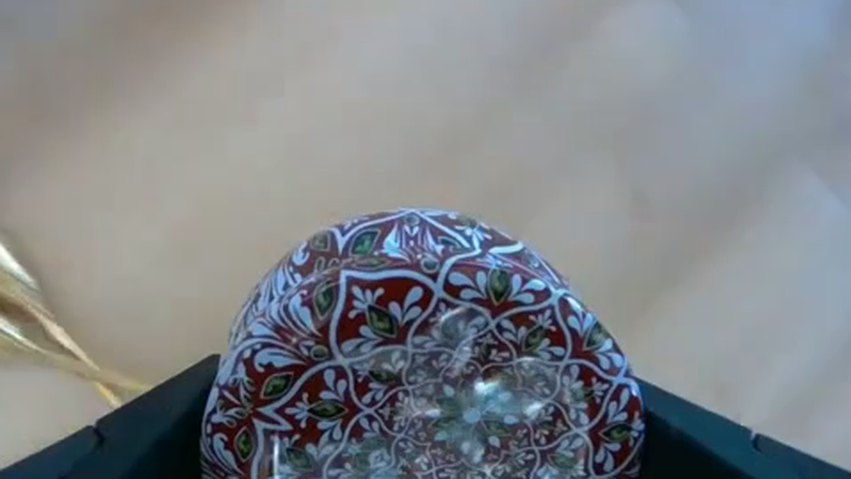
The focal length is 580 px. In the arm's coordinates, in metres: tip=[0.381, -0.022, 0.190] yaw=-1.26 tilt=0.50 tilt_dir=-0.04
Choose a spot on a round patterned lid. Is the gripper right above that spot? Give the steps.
Round patterned lid: pixel (422, 392)
Spot straight below the gripper: (400, 382)
Offset right in the image ≈ -0.005 m (measured in the arm's xy plane; from this camera angle, the point appears right of the landing spot)
Offset up in the image ≈ 0.001 m
Image right, in the arm's axes = (cos(yaw), sin(yaw)) = (cos(-1.26), sin(-1.26)) = (0.306, -0.952)
Image up, in the arm's axes = (-sin(yaw), cos(yaw)) = (0.952, 0.306)
Move = offset right × image right + offset up × image up = -0.005 × (0.306, -0.952) + 0.001 × (0.952, 0.306) = (-0.001, 0.005) m
Target = tip + move = (0.381, -0.022) + (-0.001, 0.005) = (0.380, -0.017) m
Length of the move = √((-0.001)² + 0.005²) = 0.005 m
Lined up (within 0.02 m)? 0.005 < 0.02, so yes
